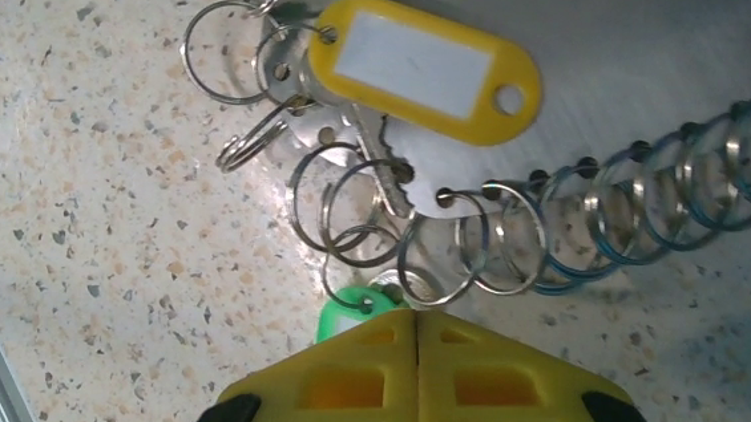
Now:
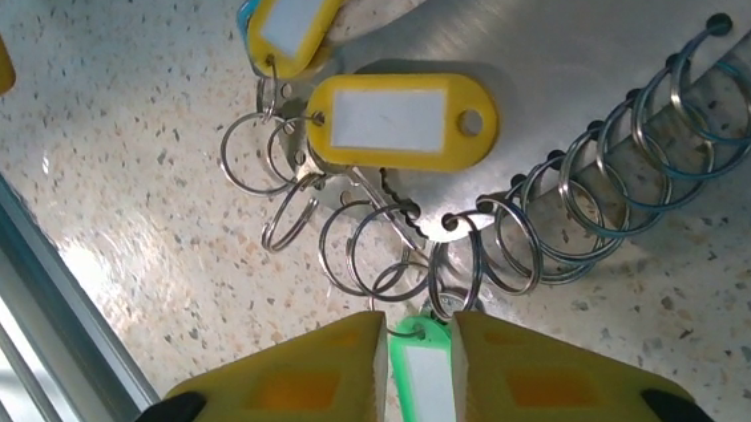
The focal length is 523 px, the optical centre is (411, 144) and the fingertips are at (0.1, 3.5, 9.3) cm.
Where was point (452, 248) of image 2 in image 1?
[430, 225]
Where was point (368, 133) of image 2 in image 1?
[386, 72]
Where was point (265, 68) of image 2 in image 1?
out of view
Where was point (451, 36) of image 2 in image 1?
out of view
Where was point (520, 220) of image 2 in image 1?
[538, 220]
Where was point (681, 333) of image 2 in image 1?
[638, 370]
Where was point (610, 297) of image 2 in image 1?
[582, 319]
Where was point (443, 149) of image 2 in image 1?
[469, 118]
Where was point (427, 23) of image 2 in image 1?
out of view
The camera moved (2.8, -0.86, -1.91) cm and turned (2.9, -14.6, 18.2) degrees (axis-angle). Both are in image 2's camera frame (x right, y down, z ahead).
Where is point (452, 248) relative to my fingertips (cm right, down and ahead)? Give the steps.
In image 1: (430, 225)
Lens distortion: small
Corrected for the turn = (430, 225) rotated by (-2.9, 14.6, -18.2) degrees = (597, 224)
Disparity in x = 597 - 452 = 145 px
Pixels from centre = 597 - 411 = 186 px
Depth = (focal length * move right - pixels from centre * move ahead) / disparity = (523 * 2.8 - 186 * (-1.91)) / 145 = (1464.4 - (-355.26)) / 145 = 1819.66 / 145 = 12.5 cm
Right of the camera = (x - centre x) * depth / focal length = (452 - 411) * 12.5 / 523 = 1.0 cm
Down from the camera = (y - centre y) * depth / focal length = (248 - 144) * 12.5 / 523 = 2.5 cm
From the fingertips = (right, down, depth) - fingertips = (1.0, 2.5, 12.5) - (0.1, 3.5, 9.3) = (0.9, -1.0, 3.2) cm
Between the fingers? no
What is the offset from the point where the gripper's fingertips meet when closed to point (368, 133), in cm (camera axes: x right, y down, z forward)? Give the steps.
In image 1: (386, 72)
Lens distortion: small
Corrected for the turn = (386, 72) rotated by (-2.9, 14.6, -18.2) degrees = (501, 88)
Disparity in x = 501 - 368 = 133 px
Pixels from centre = 501 - 411 = 90 px
Depth = (focal length * move right - pixels from centre * move ahead) / disparity = (523 * 2.8 - 90 * (-1.91)) / 133 = (1464.4 - (-171.9)) / 133 = 1636.3 / 133 = 12.3 cm
Right of the camera = (x - centre x) * depth / focal length = (368 - 411) * 12.3 / 523 = -1.0 cm
Down from the camera = (y - centre y) * depth / focal length = (133 - 144) * 12.3 / 523 = -0.3 cm
From the fingertips = (right, down, depth) - fingertips = (-1.0, -0.3, 12.3) - (0.1, 3.5, 9.3) = (-1.1, -3.8, 3.0) cm
Between the fingers? no
